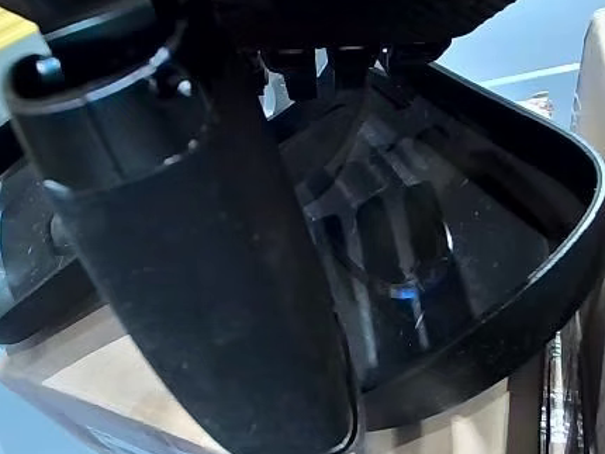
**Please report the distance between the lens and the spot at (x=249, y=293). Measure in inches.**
2.6

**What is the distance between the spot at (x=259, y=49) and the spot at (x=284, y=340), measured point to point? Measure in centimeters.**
4.9

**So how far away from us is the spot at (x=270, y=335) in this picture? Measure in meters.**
0.071

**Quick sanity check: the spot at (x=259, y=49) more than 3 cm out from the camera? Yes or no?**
yes

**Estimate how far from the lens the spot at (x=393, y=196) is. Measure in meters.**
0.178

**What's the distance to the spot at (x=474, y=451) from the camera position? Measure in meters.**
0.133

